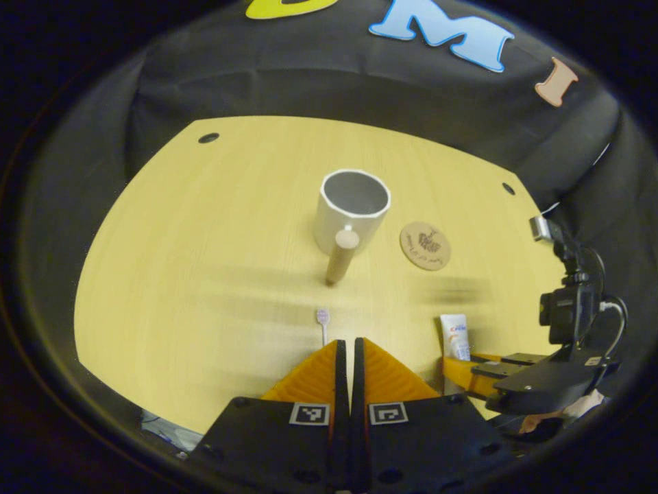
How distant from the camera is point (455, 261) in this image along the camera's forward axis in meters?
0.339

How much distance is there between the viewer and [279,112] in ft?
1.812

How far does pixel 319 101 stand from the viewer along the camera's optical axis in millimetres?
513

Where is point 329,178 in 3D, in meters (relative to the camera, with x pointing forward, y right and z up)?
(0.255, -0.001, 0.094)

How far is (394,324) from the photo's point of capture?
0.881 ft

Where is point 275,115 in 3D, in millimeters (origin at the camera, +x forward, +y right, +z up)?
(560, -177, 468)

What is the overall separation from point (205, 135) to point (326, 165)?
37.9 centimetres

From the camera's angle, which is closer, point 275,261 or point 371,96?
point 275,261

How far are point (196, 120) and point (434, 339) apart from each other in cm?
96.0

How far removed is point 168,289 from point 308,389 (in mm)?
279

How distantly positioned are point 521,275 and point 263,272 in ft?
1.709

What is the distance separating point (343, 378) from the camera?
0.092 m

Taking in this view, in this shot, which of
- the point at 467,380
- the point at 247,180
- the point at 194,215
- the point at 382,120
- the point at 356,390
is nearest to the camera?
the point at 356,390

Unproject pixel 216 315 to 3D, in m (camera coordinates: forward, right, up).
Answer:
(0.244, -0.146, -0.099)

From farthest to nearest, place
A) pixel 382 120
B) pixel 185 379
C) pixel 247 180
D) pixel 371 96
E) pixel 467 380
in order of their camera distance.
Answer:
pixel 382 120
pixel 371 96
pixel 247 180
pixel 185 379
pixel 467 380

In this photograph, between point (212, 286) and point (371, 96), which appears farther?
point (371, 96)

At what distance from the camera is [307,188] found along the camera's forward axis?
1.262 feet

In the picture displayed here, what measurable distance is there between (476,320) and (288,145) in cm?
55.8

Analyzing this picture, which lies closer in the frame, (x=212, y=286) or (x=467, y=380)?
(x=467, y=380)

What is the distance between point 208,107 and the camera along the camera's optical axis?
51.1cm

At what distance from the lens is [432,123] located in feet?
1.708

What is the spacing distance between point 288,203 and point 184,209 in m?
0.193

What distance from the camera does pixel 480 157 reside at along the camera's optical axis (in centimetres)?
57.9
